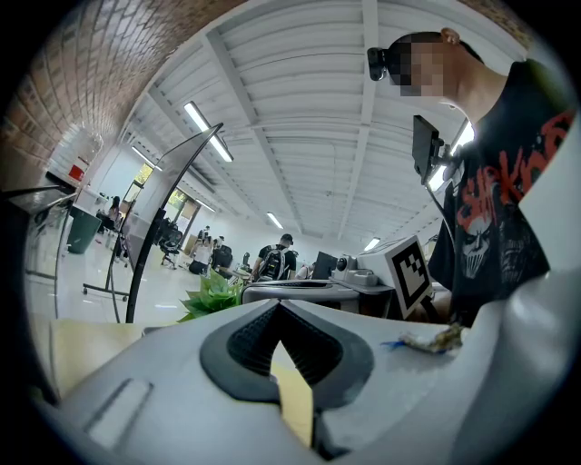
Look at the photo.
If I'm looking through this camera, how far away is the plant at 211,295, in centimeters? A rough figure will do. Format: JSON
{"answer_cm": 26}

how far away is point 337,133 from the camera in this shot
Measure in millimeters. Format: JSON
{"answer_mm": 1602}

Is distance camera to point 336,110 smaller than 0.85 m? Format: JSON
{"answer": false}

